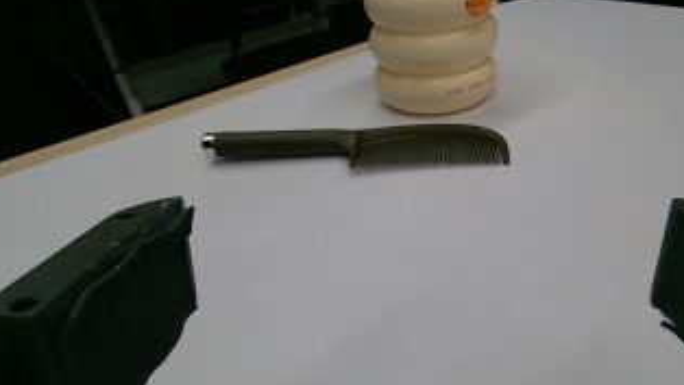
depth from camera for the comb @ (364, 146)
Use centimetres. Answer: About 33.0 cm
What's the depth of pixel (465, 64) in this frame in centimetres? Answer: About 35.0 cm
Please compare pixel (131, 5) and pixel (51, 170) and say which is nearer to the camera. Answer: Pixel (51, 170)
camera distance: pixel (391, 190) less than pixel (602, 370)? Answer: No
